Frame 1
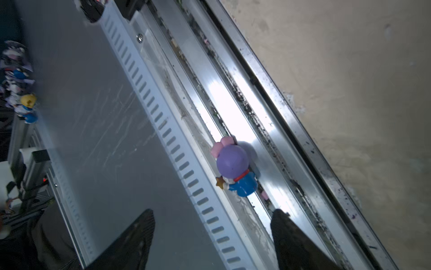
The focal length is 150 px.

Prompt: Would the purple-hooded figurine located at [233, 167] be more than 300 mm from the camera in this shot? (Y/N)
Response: N

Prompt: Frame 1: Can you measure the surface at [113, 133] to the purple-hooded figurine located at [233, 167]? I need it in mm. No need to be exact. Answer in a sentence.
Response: The straight-line distance between the surface at [113, 133] and the purple-hooded figurine located at [233, 167] is 210 mm.

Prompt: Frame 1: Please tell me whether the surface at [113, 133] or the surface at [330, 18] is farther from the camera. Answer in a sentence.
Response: From the camera's viewpoint, the farther of the surface at [113, 133] and the surface at [330, 18] is the surface at [113, 133].

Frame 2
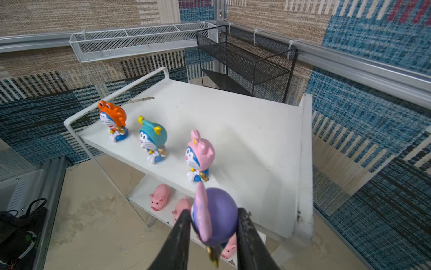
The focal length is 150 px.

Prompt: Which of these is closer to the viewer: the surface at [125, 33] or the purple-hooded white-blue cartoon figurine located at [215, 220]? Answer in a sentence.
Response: Between the surface at [125, 33] and the purple-hooded white-blue cartoon figurine located at [215, 220], the lens is nearest to the purple-hooded white-blue cartoon figurine located at [215, 220].

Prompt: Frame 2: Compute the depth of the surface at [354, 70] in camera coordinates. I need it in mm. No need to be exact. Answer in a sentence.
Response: The camera depth at the surface at [354, 70] is 267 mm.

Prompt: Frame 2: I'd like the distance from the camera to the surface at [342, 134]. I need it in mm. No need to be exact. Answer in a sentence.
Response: Looking through the camera, the surface at [342, 134] is about 362 mm away.

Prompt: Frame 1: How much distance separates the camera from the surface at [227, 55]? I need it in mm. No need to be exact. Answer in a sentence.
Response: The range from the camera to the surface at [227, 55] is 143 mm.

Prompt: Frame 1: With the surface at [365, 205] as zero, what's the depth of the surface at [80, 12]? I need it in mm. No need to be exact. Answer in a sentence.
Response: Relative to the camera, the surface at [80, 12] is deeper than the surface at [365, 205] by 135 mm.

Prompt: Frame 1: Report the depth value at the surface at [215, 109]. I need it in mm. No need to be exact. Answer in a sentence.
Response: The distance from the camera to the surface at [215, 109] is 158 mm.

